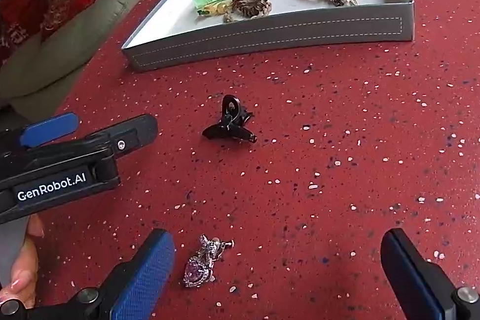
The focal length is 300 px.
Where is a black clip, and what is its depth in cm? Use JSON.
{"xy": [233, 113], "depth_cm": 20.3}
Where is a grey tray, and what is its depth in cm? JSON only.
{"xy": [307, 19], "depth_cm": 22.6}
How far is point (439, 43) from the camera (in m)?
0.213
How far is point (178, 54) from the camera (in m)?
0.281
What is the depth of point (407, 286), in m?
0.085
